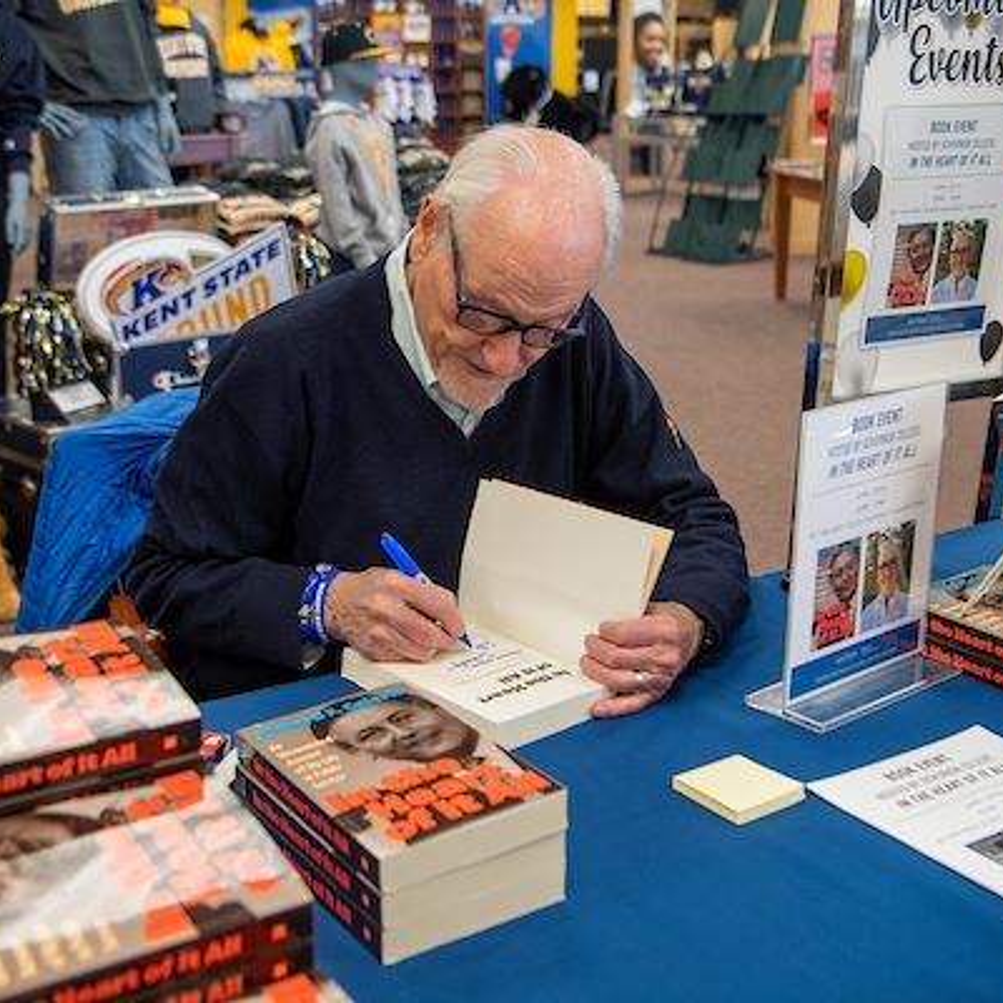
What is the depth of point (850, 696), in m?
1.41
